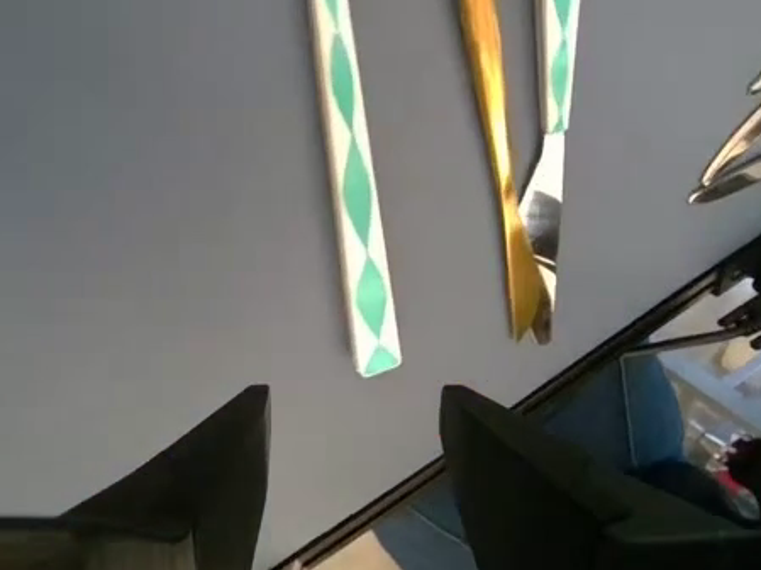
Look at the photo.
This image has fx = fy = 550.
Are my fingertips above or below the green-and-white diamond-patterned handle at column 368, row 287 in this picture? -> below
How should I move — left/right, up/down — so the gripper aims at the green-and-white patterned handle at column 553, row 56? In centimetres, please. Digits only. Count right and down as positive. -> (6.1, -7.1)
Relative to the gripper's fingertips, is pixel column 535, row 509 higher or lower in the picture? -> lower
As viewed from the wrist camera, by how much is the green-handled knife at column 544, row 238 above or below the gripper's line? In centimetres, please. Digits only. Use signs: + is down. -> -1.0
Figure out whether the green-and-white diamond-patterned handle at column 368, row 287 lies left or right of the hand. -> right
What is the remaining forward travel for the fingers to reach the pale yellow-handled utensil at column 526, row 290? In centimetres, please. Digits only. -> 11.6
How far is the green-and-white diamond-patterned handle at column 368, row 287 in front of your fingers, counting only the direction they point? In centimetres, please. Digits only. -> 7.4
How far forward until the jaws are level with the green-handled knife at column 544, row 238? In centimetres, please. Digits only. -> 11.1
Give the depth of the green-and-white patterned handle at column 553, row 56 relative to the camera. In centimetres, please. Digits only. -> 15.7
